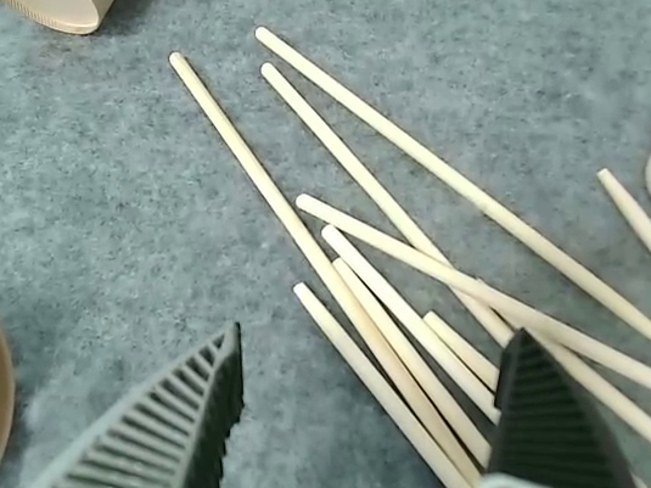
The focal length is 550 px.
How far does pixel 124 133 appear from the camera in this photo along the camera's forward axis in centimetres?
20.7

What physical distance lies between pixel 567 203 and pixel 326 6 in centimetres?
12.3

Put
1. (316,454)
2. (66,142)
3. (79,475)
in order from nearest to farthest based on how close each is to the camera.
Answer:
(79,475)
(316,454)
(66,142)

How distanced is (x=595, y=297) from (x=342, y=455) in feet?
0.309

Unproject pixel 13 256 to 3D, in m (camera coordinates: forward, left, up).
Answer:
(0.189, 0.109, -0.004)

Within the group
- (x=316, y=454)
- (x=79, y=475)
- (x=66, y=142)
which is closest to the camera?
(x=79, y=475)

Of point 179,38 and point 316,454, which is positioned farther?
point 179,38

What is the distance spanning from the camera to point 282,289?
0.184 m

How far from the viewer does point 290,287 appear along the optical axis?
0.184 metres

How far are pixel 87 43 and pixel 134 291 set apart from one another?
11.1cm

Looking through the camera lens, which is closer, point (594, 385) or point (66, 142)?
point (594, 385)

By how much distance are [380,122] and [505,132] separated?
46 millimetres

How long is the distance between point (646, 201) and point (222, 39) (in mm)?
170

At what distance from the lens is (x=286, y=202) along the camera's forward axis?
194 mm

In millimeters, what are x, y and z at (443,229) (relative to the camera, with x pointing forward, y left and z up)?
(192, -41, 5)

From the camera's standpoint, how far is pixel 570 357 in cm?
16.9

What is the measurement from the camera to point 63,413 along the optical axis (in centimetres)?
16.9

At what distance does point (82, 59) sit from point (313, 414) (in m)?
0.167

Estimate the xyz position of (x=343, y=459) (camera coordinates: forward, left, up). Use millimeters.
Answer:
(164, -5, -64)

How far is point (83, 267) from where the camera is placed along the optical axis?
18.8 cm

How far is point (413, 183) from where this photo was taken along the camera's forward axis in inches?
7.82

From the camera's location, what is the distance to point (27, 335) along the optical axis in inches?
7.04

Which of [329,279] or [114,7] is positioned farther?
[114,7]
